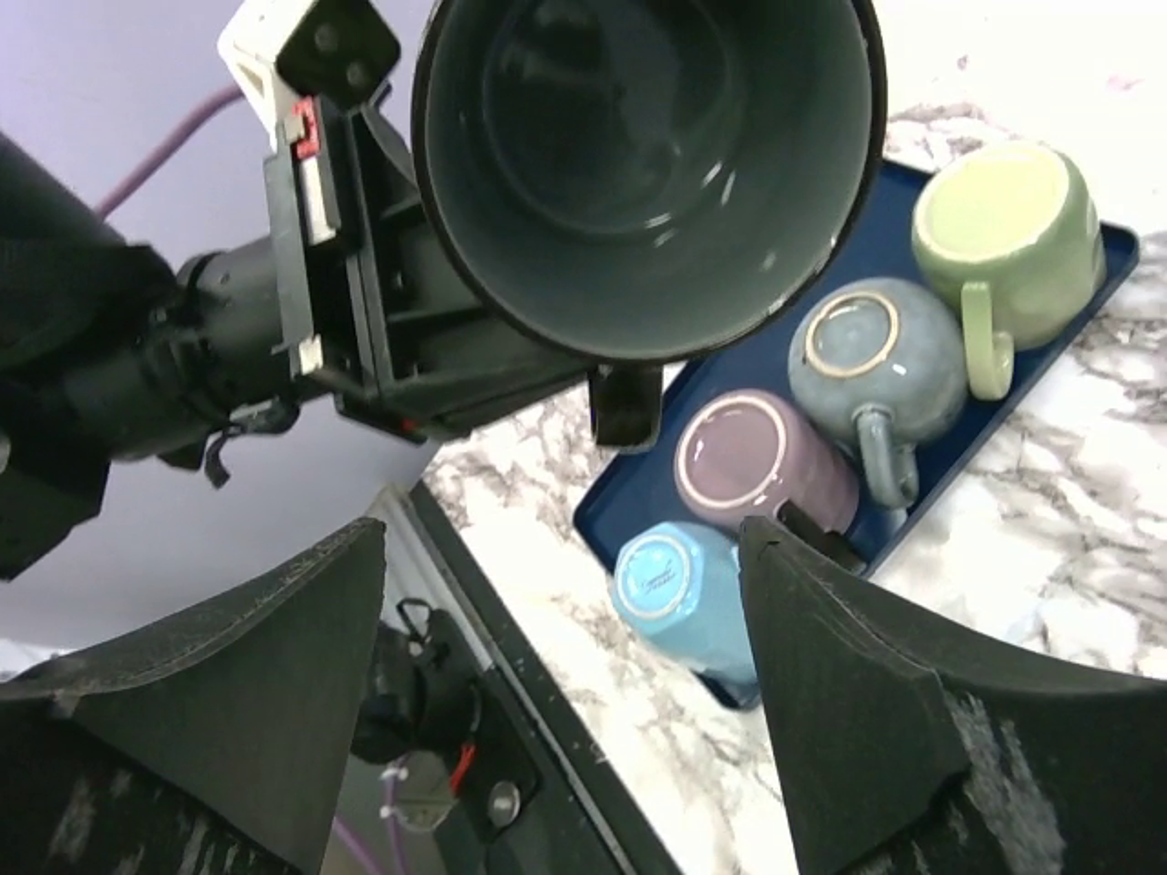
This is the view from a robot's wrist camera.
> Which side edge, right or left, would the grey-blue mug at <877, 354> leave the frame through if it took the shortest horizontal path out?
right
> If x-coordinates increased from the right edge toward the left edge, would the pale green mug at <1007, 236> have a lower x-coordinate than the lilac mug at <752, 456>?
yes
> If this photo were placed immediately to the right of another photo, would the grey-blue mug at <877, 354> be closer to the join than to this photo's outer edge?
no
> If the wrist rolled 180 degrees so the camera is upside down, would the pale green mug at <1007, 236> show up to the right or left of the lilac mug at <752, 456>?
left
